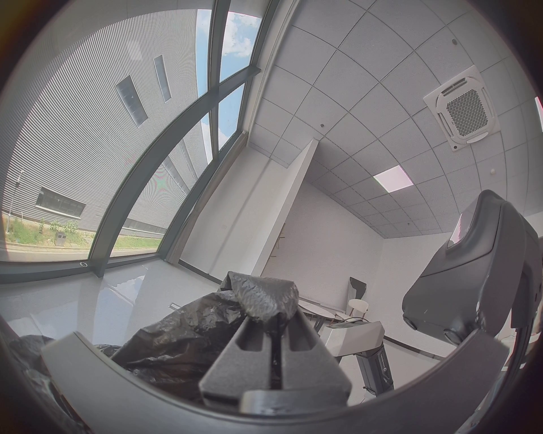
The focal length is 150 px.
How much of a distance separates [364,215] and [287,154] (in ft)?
8.80

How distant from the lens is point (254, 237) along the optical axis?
105.02 inches

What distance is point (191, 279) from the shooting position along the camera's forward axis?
205.0 centimetres

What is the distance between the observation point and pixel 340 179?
293.5 cm

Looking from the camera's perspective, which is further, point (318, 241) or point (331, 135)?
point (318, 241)

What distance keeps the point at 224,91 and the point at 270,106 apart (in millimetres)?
1006

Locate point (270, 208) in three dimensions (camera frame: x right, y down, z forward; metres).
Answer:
(-0.009, -0.157, 2.632)

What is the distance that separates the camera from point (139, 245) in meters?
1.46

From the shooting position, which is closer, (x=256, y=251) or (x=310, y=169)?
(x=256, y=251)

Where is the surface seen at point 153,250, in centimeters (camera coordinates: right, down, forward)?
(-186.8, 51.6, 190.1)

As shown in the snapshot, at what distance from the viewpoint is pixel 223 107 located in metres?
1.72

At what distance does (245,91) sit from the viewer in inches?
73.83

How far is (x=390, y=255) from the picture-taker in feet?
12.16

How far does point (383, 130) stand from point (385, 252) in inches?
157.03

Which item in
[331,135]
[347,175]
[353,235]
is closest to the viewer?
[331,135]

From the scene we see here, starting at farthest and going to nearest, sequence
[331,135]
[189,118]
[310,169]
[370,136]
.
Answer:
[310,169], [331,135], [370,136], [189,118]

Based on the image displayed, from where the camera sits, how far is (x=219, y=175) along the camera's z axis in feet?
8.48

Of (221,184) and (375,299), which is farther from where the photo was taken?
(375,299)

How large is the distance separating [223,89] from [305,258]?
10.741 feet

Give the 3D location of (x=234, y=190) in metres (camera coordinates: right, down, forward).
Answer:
(-0.755, -0.569, 2.963)

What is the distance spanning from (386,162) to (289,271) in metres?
2.77

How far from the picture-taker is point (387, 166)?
6.630 feet

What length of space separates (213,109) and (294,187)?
4.847ft
